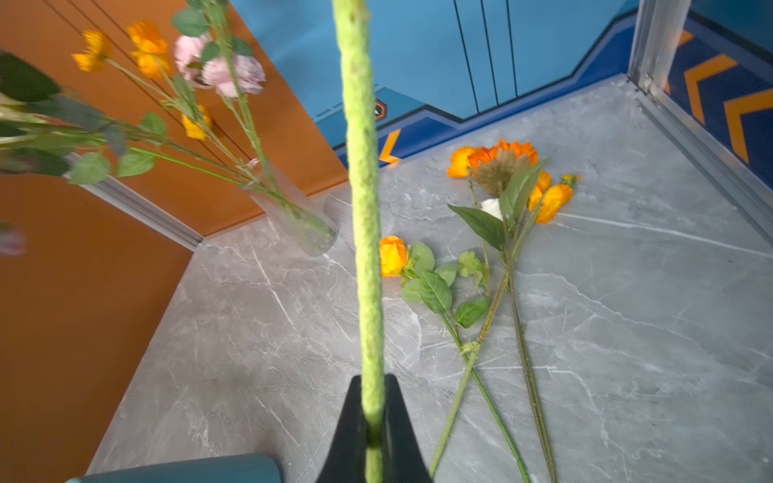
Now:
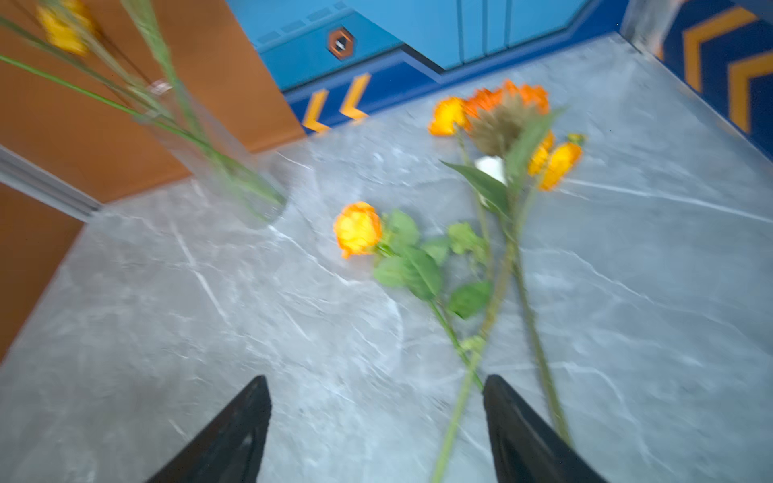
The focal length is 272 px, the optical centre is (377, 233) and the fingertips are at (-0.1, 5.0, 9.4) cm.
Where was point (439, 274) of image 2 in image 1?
[449, 293]
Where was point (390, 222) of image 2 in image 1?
[413, 252]
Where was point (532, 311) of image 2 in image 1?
[523, 324]
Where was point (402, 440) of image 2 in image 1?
[418, 418]
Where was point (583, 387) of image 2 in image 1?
[559, 385]
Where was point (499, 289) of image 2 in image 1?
[495, 305]
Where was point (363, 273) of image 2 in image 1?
[393, 291]
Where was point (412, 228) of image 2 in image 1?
[430, 256]
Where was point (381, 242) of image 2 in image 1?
[406, 267]
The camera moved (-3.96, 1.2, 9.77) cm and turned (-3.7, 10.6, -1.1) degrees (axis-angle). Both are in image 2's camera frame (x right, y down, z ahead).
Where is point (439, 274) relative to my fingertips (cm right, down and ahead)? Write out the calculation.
In image 1: (449, 293)
Lens distortion: small
Corrected for the turn = (449, 293) rotated by (3.7, -10.6, 1.1) degrees = (396, 274)
Parallax in x = 396 - 439 = -43 px
Pixels from centre = 396 - 377 = 19 px
Depth = (focal length · move right - pixels from centre · move ahead) / parallax = (272 · (-3.96) - 19 · 9.77) / (-43) = (-1077.12 - 185.63) / (-43) = -1262.75 / (-43) = 29.4 cm
Right of the camera ≈ 6.8 cm
Down from the camera ≈ 4.2 cm
From the fingertips = (right, down, depth) - fingertips = (6.8, 4.2, 29.4) - (-0.1, 5.0, 9.4) = (6.9, -0.8, 20.0) cm
Would closing now pinch that exact spot? no
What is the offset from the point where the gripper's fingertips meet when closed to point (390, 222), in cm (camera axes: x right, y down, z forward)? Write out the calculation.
In image 1: (413, 252)
Lens distortion: small
Corrected for the turn = (413, 252) rotated by (3.7, -10.6, 1.1) degrees = (362, 234)
Parallax in x = 362 - 390 = -28 px
Pixels from centre = 362 - 377 = -15 px
Depth = (focal length · move right - pixels from centre · move ahead) / parallax = (272 · (-3.96) - (-15) · 9.77) / (-28) = (-1077.12 - (-146.55)) / (-28) = -930.57 / (-28) = 33.2 cm
Right of the camera = (x - centre x) · depth / focal length = (390 - 377) · 33.2 / 272 = 1.6 cm
Down from the camera = (y - centre y) · depth / focal length = (222 - 233) · 33.2 / 272 = -1.3 cm
From the fingertips = (right, down, depth) - fingertips = (1.6, -1.3, 33.2) - (-0.1, 5.0, 9.4) = (1.7, -6.3, 23.8) cm
Would closing now pinch that exact spot? no
